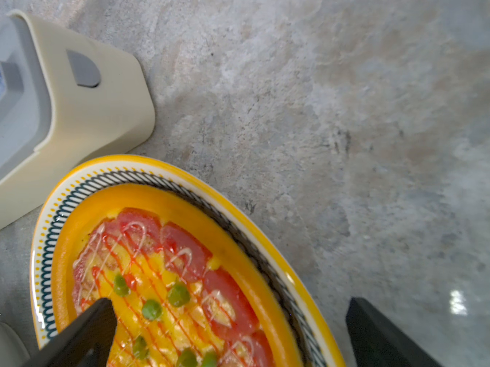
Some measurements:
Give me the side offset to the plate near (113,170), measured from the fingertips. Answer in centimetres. Roughly 6.0 cm to the left for the plate near (113,170).
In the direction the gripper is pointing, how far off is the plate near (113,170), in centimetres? Roughly 4.4 cm ahead of the tips.
